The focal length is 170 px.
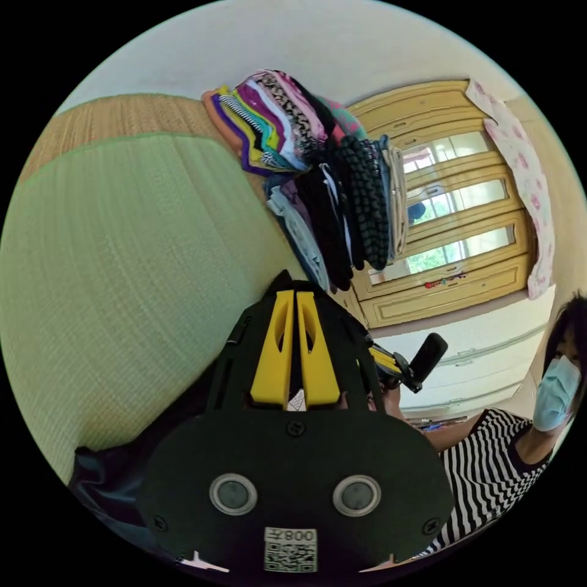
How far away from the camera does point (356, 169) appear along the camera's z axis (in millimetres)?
439

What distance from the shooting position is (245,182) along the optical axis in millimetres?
525

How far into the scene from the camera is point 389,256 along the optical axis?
614 mm

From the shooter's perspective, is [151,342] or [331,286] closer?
[151,342]

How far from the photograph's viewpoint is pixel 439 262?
136.1cm

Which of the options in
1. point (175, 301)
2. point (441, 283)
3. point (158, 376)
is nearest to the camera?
point (158, 376)

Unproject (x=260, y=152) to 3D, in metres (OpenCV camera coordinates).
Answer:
(-0.132, -0.528, 0.485)

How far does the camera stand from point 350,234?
606 millimetres

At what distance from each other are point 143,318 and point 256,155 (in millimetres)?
632

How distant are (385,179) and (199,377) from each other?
74.8 cm

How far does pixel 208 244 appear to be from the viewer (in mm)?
369

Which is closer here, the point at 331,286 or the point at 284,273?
the point at 284,273

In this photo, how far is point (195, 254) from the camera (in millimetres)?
338

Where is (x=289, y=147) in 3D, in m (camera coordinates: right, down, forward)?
(-0.027, -0.534, 0.474)

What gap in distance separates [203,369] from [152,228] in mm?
305

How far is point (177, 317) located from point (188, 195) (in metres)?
0.302

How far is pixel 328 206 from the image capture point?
563 millimetres

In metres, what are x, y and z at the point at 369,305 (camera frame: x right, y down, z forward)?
(0.850, 0.087, 1.933)

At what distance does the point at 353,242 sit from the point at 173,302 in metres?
0.606

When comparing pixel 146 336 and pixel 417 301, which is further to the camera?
pixel 417 301

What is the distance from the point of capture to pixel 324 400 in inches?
2.41

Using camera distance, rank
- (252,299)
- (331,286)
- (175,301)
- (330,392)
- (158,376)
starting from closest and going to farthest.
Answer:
1. (330,392)
2. (158,376)
3. (175,301)
4. (252,299)
5. (331,286)

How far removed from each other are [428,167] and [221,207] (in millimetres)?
1729
